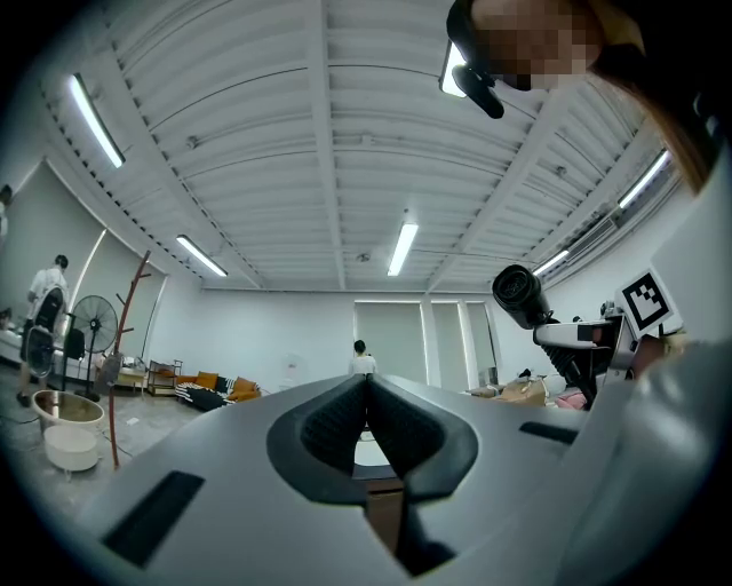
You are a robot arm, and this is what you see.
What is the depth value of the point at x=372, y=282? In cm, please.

About 442.8 cm

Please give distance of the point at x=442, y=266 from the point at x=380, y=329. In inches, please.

About 83.4 in

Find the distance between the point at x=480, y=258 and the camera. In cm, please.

About 343.4 cm

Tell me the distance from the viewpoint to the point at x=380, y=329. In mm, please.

About 4279 mm

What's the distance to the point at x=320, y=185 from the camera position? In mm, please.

About 1954 mm

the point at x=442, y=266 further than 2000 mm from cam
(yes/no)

Yes

